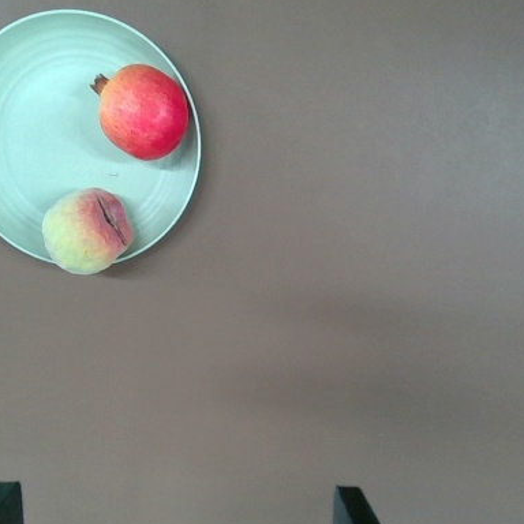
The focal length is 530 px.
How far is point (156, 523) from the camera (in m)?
0.605
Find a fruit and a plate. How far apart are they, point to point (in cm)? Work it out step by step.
Fruit: at (142, 103), depth ≈ 42.9 cm
Plate: at (30, 145), depth ≈ 49.5 cm
Difference in the image plane ≈ 11.6 cm
Depth difference = 49.5 − 42.9 = 6.6 cm
Total distance = √(difference in the image plane² + depth difference²) = √(11.6² + 6.6²) = 13.3 cm
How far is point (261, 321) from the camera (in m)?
0.553
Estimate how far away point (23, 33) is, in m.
0.456
